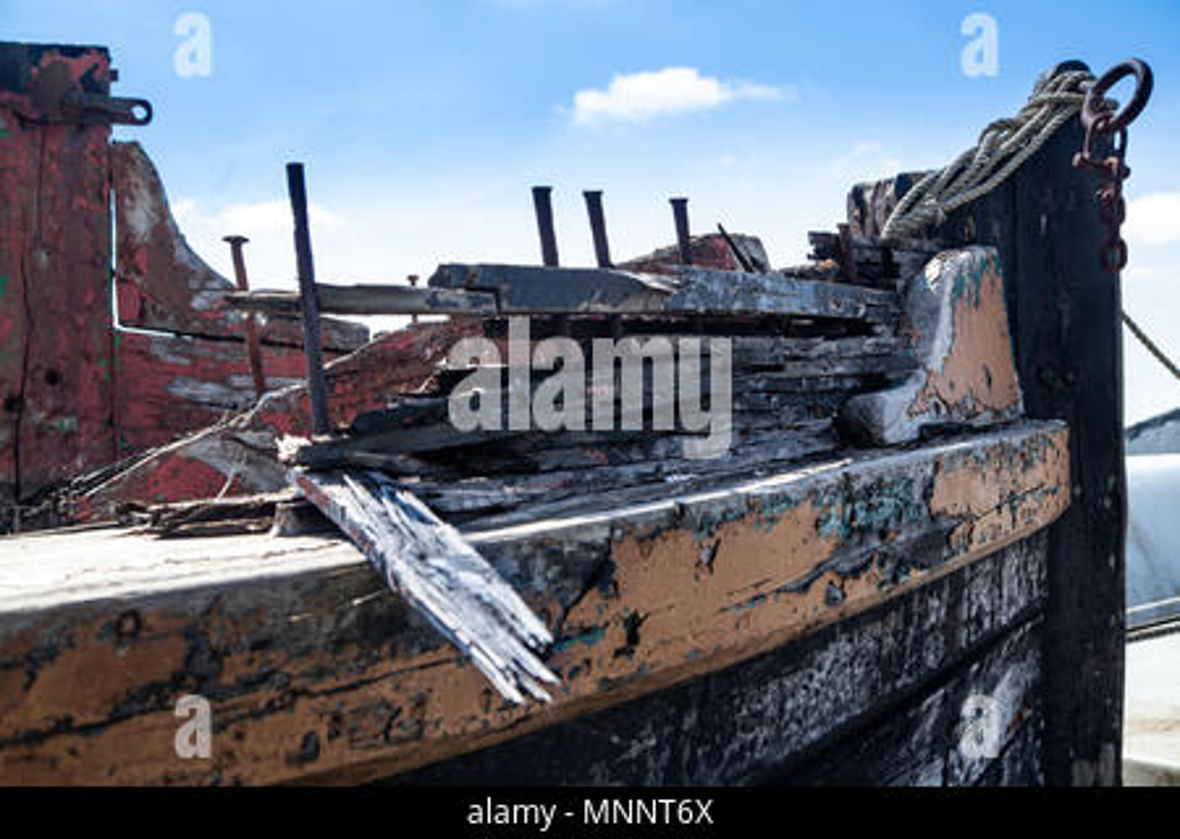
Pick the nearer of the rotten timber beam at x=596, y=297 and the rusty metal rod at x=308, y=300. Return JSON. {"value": "rusty metal rod"}
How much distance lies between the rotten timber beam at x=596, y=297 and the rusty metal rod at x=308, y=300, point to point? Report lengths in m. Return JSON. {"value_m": 0.42}
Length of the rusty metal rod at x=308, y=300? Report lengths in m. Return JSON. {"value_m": 0.33}
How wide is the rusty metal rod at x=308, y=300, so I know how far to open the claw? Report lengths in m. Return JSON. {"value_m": 0.02}
